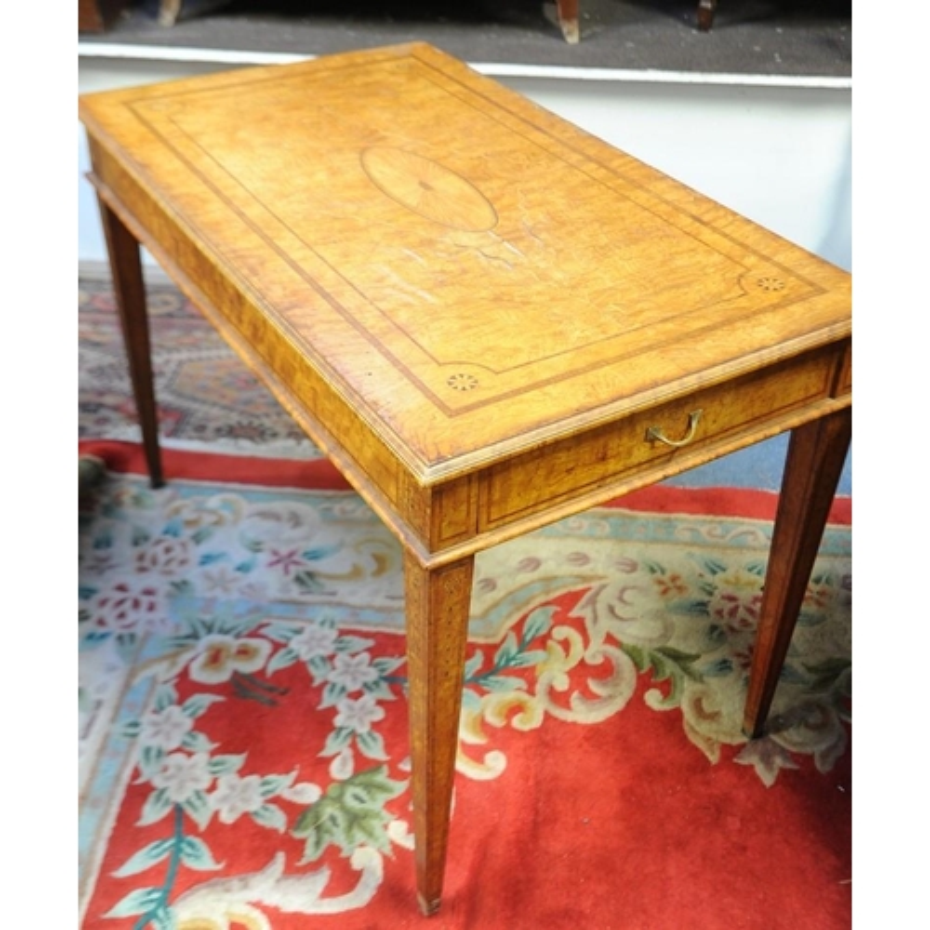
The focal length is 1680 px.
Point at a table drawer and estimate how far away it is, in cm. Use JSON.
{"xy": [646, 443], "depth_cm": 203.9}
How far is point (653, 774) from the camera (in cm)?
251.9
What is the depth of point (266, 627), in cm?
276.4
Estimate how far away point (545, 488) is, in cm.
199.1
